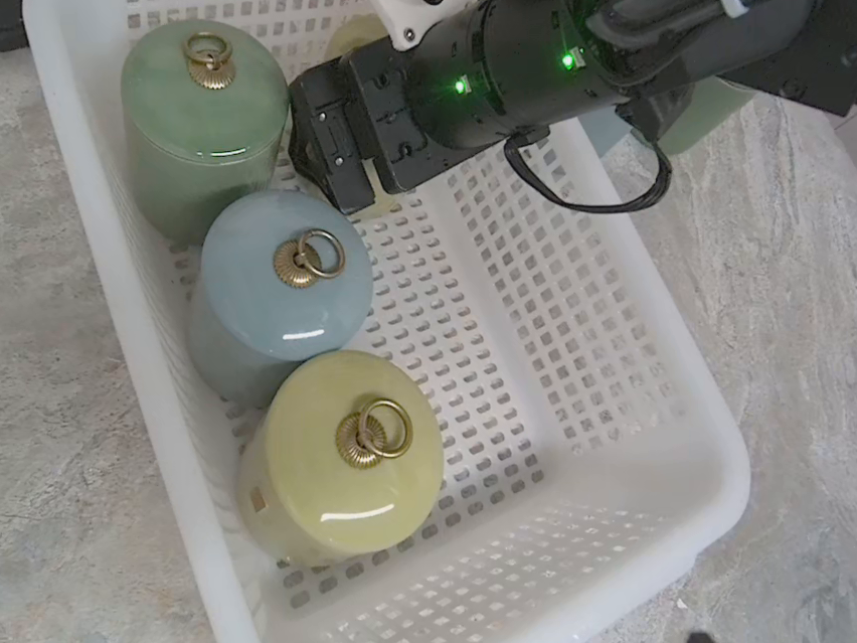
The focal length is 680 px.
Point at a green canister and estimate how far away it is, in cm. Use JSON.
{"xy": [201, 85], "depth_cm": 32.6}
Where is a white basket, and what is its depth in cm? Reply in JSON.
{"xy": [523, 311], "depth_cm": 42.2}
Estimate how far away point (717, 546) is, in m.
0.431
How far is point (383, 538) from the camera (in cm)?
27.9
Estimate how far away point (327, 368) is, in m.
0.296
